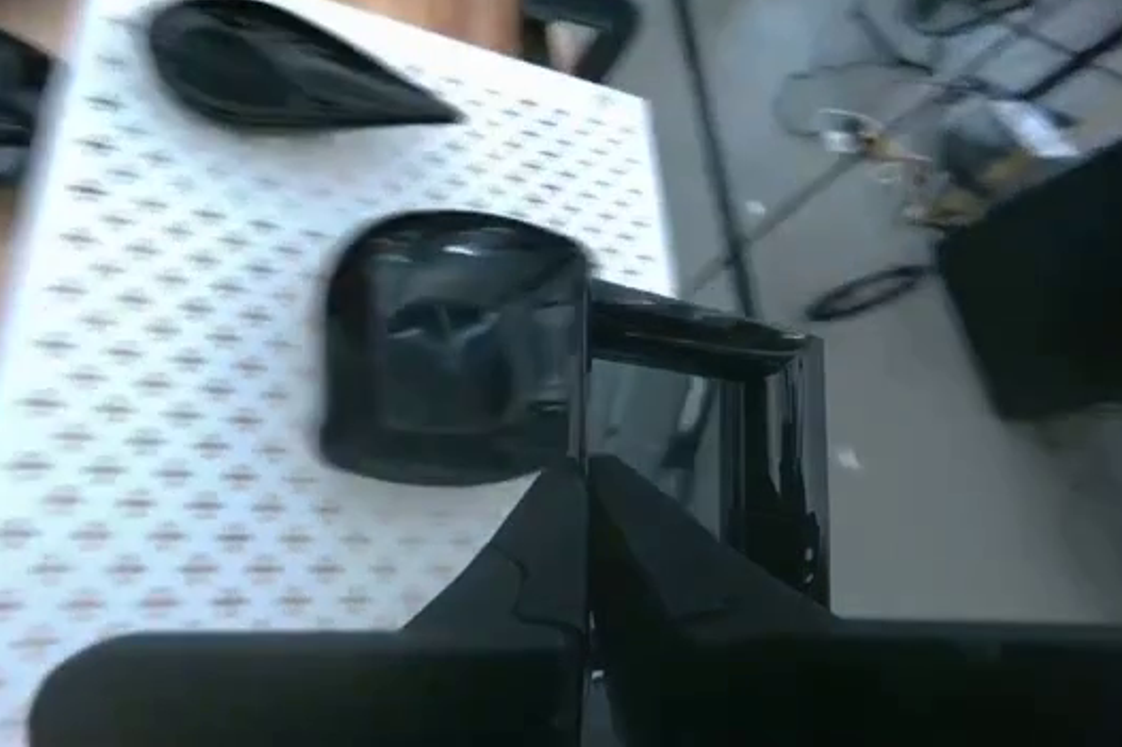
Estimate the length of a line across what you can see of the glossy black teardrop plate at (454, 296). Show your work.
Physical span ≈ 8.1 cm
Edges: (448, 483), (460, 213)
Span in pixels = sqrt((460 - 448)^2 + (483 - 213)^2) = 270 px
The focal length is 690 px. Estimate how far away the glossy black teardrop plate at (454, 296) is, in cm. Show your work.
Distance from the camera = focal length * physical span / span in pixels = 690 * 8.1 / 270 = 20.7 cm
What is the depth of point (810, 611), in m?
0.06
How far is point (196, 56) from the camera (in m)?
0.21
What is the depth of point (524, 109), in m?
0.28
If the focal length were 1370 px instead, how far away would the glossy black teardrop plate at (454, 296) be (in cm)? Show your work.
Distance from the camera = focal length * physical span / span in pixels = 1370 * 8.1 / 270 = 41.1 cm
